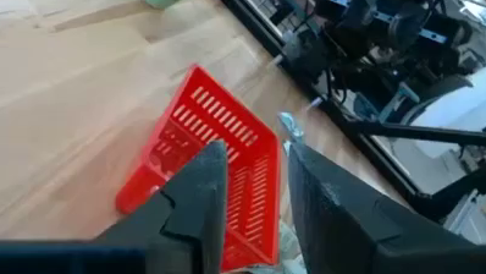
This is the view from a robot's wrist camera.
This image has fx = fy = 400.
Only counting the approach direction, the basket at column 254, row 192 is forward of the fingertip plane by 19 cm.
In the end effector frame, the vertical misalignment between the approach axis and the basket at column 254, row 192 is 14 cm down.
